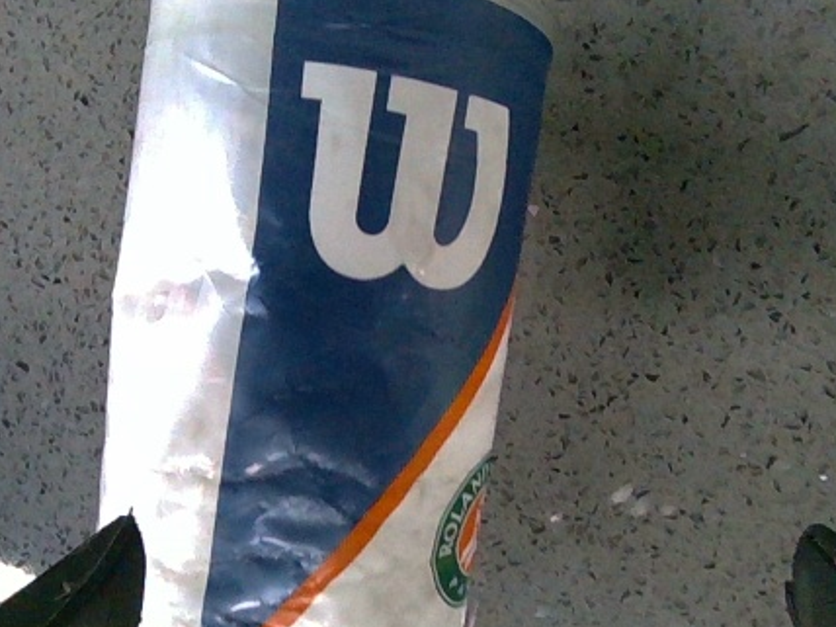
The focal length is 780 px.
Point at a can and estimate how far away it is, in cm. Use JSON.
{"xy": [342, 75], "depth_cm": 11.2}
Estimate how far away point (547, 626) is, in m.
0.19
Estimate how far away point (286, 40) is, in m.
0.11
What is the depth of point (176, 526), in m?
0.12
